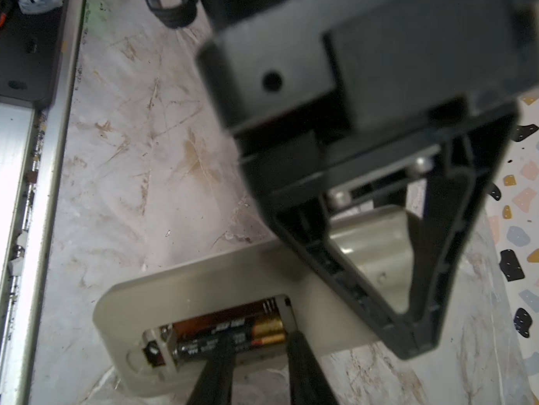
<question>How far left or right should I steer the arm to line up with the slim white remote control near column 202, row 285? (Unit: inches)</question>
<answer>left: 0.8 in</answer>
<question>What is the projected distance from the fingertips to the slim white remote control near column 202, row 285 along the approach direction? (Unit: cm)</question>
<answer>1.0 cm</answer>
